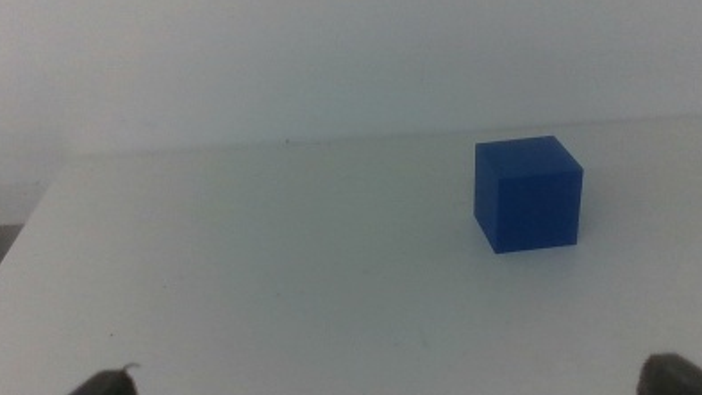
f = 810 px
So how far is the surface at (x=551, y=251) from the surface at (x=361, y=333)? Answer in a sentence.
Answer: The distance of the surface at (x=551, y=251) from the surface at (x=361, y=333) is about 0.134 m.
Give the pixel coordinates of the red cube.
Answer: This image doesn't seem to have a red cube in it.
